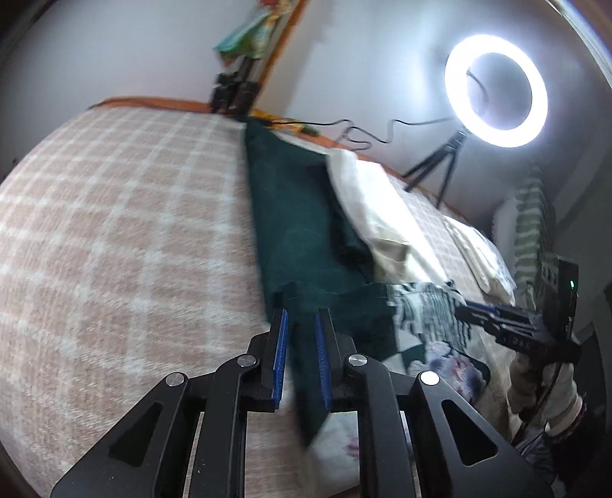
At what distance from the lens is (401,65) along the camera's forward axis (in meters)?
0.320

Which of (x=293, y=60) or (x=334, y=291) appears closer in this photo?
(x=334, y=291)

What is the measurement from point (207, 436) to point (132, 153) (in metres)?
0.258

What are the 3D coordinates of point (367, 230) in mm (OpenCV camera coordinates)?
(60, -23, 215)

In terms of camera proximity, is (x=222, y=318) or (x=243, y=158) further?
(x=243, y=158)

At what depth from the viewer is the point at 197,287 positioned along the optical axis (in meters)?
0.138

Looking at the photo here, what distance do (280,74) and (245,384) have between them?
451 mm

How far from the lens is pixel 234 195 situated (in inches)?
8.11

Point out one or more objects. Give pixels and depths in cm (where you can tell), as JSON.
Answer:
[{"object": "checked blanket", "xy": [114, 237], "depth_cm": 12.7}, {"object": "lit ring light", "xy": [495, 90]}]

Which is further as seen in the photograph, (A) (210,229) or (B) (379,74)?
(B) (379,74)

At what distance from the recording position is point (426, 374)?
6.5 centimetres

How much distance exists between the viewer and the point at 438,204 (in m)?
0.483

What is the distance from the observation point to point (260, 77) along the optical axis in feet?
0.960

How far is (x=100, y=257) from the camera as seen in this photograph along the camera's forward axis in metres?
0.113

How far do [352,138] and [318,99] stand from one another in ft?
0.378

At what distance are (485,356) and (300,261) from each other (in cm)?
27.8

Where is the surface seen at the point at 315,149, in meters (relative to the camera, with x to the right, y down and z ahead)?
(0.021, -0.174, 0.364)

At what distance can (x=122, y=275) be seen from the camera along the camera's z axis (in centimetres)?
11.6
